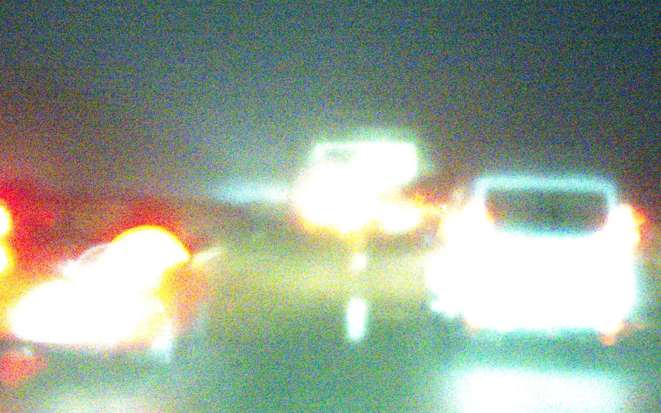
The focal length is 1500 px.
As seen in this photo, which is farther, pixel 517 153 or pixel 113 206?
pixel 517 153

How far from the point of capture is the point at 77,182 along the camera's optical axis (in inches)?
428

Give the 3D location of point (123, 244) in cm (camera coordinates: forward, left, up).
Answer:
(1077, 148, -27)

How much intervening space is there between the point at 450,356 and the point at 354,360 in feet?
4.65

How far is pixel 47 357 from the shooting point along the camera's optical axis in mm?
10591

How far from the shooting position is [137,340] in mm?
10745

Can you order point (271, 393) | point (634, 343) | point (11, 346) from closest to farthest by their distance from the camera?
1. point (11, 346)
2. point (271, 393)
3. point (634, 343)

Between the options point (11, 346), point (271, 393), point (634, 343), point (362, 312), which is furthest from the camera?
point (362, 312)

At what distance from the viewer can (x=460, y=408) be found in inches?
440

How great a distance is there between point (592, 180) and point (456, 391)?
7.94 feet

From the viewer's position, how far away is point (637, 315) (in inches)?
521

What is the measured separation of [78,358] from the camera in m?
10.6

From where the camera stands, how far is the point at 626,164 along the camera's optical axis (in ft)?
43.9

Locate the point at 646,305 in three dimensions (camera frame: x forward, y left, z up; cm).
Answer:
(1327, -281, -87)

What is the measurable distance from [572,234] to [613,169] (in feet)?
2.37

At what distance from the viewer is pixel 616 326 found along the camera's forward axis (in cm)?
1314

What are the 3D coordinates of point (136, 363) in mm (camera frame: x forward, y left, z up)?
(10628, 1374, -1103)

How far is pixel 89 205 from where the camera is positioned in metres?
11.0

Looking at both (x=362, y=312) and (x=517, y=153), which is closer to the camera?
(x=517, y=153)

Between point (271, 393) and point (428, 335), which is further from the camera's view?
point (428, 335)

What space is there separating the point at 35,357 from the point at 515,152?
4.73 m

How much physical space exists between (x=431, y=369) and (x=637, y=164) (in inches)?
102

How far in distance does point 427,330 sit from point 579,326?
1361 mm
